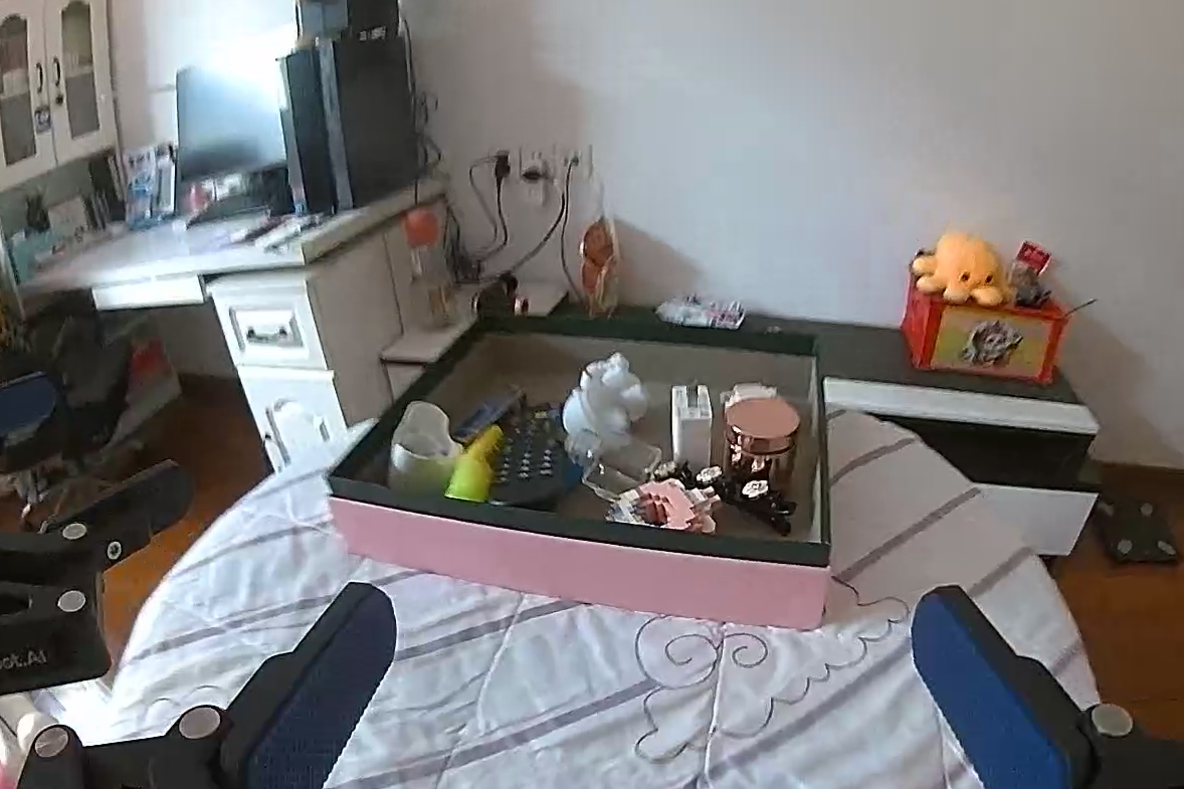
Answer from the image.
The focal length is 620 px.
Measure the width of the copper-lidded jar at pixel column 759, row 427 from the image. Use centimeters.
around 4.2 centimeters
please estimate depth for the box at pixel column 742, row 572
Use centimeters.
around 28.6 centimeters
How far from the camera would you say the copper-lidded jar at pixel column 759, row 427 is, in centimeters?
around 36.3 centimeters
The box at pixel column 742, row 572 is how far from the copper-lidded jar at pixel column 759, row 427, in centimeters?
around 10.4 centimeters
